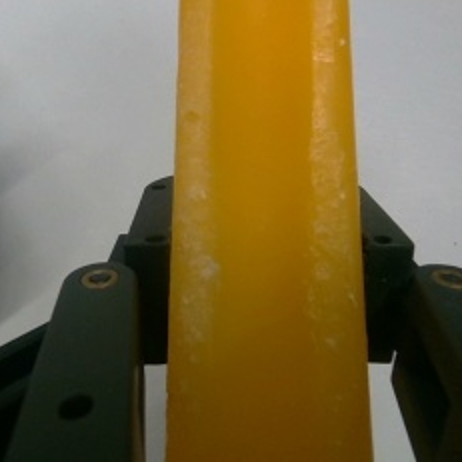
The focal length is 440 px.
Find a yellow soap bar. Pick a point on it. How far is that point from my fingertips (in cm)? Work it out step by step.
Where the fingertips would meet: at (241, 203), depth ≈ 10.8 cm
Yellow soap bar: at (267, 333), depth ≈ 7.0 cm
Forward = object depth − fingertip depth = 7.0 − 10.8 = -3.8 cm
Right of the fingertips ≈ 0.2 cm
Down from the fingertips ≈ 2.2 cm
Total distance = √(forward² + right² + down²) = √((-3.8)² + 0.2² + 2.2²) = 4.4 cm
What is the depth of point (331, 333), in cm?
7.0
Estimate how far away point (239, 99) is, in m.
0.08
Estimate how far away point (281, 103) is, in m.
0.08
